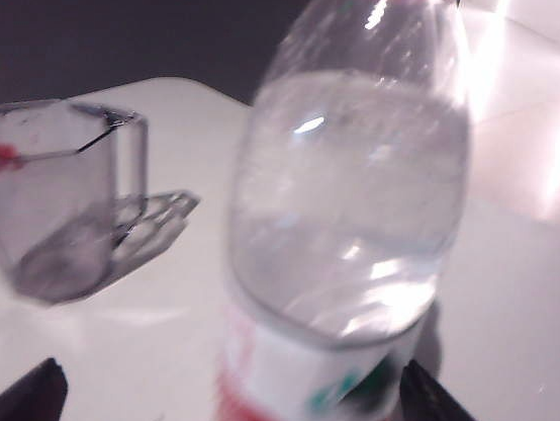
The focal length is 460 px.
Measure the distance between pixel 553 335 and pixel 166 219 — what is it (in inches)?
11.15

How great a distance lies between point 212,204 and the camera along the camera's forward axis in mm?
390

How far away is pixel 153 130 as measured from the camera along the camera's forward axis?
50.1cm

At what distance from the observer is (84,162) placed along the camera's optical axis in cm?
24.6

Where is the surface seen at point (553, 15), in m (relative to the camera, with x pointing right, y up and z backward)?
(2.218, 1.579, -3.708)

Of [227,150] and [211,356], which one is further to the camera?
[227,150]

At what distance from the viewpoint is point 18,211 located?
0.786ft

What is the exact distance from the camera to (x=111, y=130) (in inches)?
10.26

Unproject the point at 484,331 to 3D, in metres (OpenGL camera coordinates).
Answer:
(0.130, -0.077, -0.296)

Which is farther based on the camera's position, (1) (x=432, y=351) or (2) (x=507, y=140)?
(2) (x=507, y=140)

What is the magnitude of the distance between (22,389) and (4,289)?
0.23 metres

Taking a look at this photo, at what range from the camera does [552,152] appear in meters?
2.41

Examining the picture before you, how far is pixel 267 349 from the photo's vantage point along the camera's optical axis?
12.3 cm

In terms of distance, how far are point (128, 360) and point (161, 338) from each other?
21 millimetres

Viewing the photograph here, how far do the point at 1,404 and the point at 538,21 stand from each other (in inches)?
183.49

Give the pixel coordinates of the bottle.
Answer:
[352,159]

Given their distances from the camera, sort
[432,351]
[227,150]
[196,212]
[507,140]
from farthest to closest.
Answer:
[507,140]
[227,150]
[196,212]
[432,351]

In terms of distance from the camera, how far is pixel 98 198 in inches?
10.50
